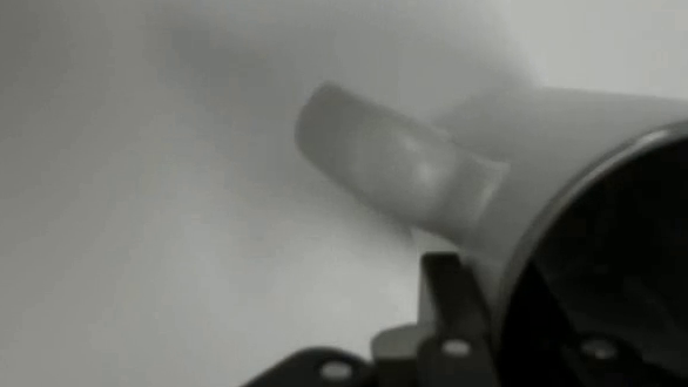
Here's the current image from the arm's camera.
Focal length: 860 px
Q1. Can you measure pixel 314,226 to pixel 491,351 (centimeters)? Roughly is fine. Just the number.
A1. 15

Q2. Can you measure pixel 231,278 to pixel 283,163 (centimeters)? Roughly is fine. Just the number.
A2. 4

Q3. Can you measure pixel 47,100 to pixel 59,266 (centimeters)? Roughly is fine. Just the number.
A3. 5

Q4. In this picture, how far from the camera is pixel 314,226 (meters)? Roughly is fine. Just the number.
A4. 0.28

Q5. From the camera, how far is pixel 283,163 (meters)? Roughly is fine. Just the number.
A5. 0.27

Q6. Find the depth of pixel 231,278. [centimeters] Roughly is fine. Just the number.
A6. 28

